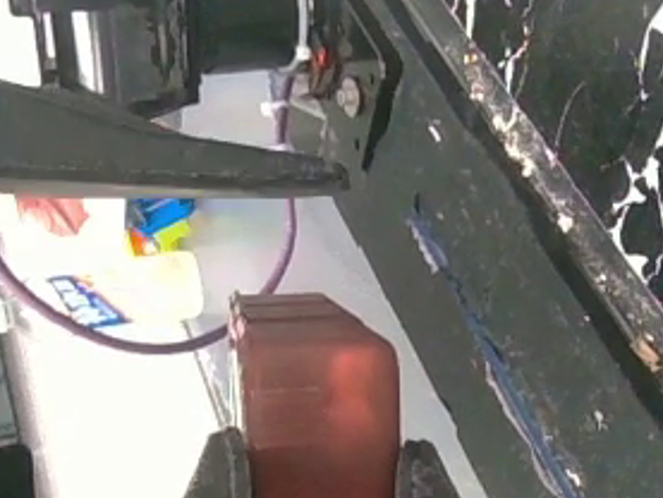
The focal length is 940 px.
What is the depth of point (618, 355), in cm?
32.6
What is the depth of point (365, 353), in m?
0.134
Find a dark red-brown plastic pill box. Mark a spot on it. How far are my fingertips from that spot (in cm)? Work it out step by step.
Where the fingertips would meet: at (334, 457), depth: about 14.9 cm
Dark red-brown plastic pill box: at (319, 381), depth: about 13.3 cm
Forward = object depth - fingertip depth = 13.3 - 14.9 = -1.6 cm
Right of the fingertips: about -0.2 cm
Down from the fingertips: about -1.3 cm
Total distance = sqrt(forward^2 + right^2 + down^2) = sqrt((-1.6)^2 + (-0.2)^2 + (-1.3)^2) = 2.1 cm
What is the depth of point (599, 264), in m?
0.341
